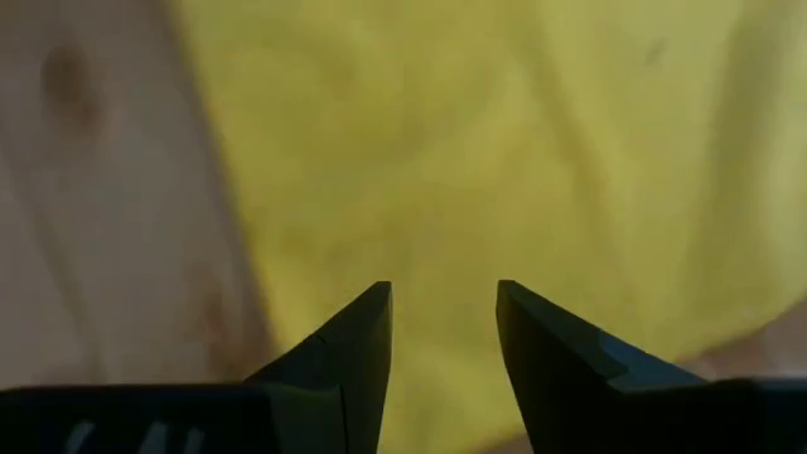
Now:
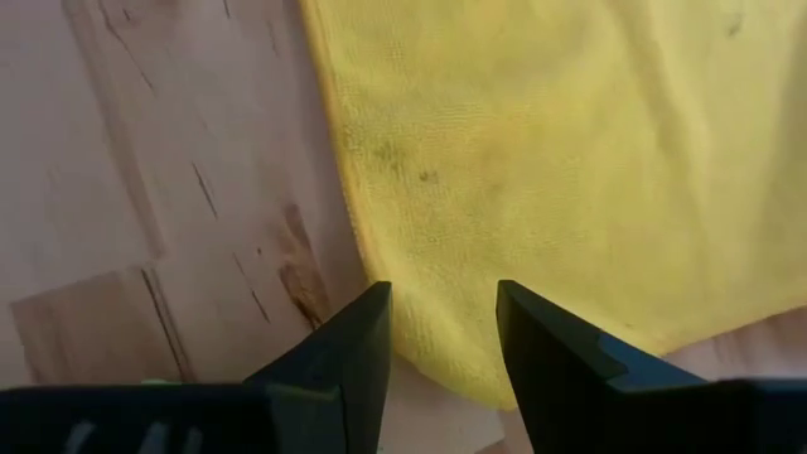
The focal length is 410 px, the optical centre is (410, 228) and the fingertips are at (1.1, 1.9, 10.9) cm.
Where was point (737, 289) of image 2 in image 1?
[667, 327]
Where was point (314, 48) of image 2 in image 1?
[220, 151]
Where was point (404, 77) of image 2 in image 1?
[304, 163]
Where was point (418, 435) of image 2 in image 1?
out of view
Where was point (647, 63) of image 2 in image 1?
[558, 110]
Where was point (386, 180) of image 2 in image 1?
[293, 262]
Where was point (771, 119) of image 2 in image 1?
[699, 148]
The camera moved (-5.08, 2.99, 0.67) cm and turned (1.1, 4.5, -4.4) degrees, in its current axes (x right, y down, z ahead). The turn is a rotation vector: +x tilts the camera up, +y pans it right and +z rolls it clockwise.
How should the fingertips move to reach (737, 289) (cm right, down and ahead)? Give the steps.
Match in image 1: (667, 327)
Lens distortion: small
Corrected for the turn = (667, 327) rotated by (-1.1, -4.5, 4.4) degrees = (617, 348)
Shift in x = 617 - 737 = -120 px
Pixels from centre = 617 - 410 = 207 px
Depth = (focal length * move right - pixels from centre * move ahead) / shift = (410 * (-5.08) - 207 * 0.67) / (-120) = (-2082.8 - 138.69) / (-120) = -2221.49 / (-120) = 18.5 cm
Right of the camera ≈ 14.9 cm
Down from the camera ≈ 2.8 cm
Offset = (right, down, depth) - fingertips = (14.9, 2.8, 18.5) - (1.1, 1.9, 10.9) = (13.8, 0.9, 7.6) cm
Would closing now pinch that exact spot? no
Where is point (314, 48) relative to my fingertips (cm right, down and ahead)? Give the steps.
Match in image 1: (220, 151)
Lens distortion: small
Corrected for the turn = (220, 151) rotated by (-1.1, -4.5, 4.4) degrees = (187, 140)
Shift in x = 187 - 314 = -127 px
Pixels from centre = 187 - 410 = -223 px
Depth = (focal length * move right - pixels from centre * move ahead) / shift = (410 * (-5.08) - (-223) * 0.67) / (-127) = (-2082.8 - (-149.41)) / (-127) = -1933.39 / (-127) = 15.2 cm
Right of the camera = (x - centre x) * depth / focal length = (314 - 410) * 15.2 / 410 = -3.6 cm
Down from the camera = (y - centre y) * depth / focal length = (48 - 228) * 15.2 / 410 = -6.7 cm
Offset = (right, down, depth) - fingertips = (-3.6, -6.7, 15.2) - (1.1, 1.9, 10.9) = (-4.7, -8.6, 4.3) cm
Would closing now pinch that exact spot? no
